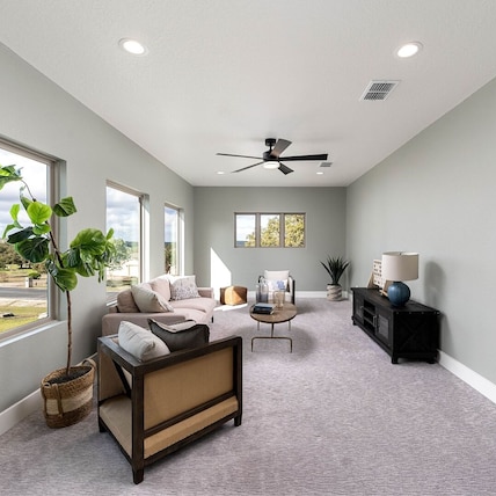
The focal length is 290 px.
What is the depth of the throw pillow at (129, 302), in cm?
340.0
